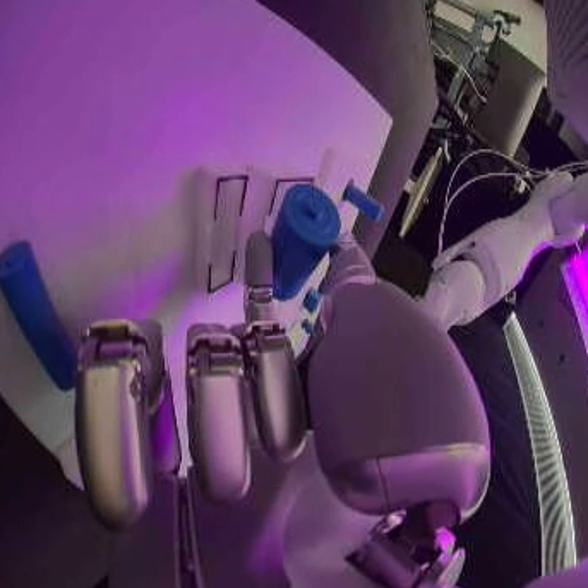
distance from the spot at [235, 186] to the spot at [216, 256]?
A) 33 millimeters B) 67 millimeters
A
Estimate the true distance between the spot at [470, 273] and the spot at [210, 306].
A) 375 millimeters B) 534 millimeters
A
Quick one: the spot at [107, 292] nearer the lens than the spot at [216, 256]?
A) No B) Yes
B
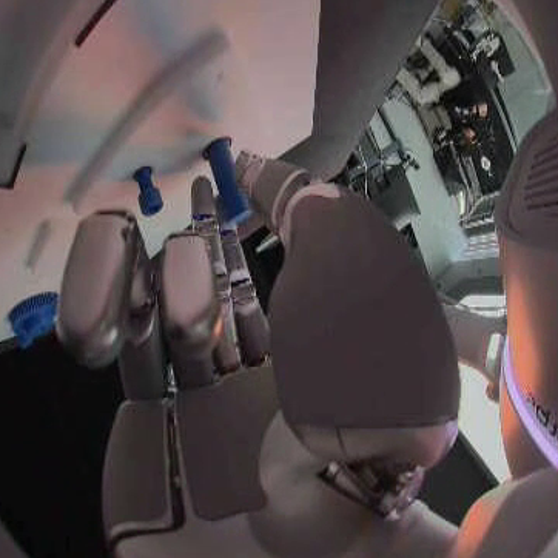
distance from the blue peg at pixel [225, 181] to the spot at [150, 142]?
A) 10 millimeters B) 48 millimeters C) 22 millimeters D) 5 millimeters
B
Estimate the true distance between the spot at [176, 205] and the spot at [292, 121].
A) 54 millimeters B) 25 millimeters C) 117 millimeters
C
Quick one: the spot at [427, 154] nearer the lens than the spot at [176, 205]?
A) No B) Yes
A
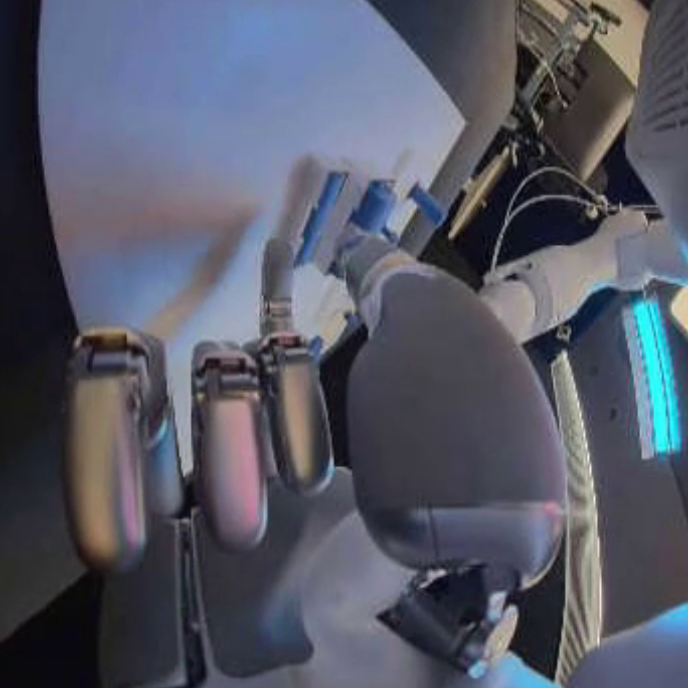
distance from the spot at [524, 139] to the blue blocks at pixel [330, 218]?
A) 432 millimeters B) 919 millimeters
B
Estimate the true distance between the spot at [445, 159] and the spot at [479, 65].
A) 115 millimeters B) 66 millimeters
A
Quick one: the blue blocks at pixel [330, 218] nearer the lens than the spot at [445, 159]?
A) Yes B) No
A
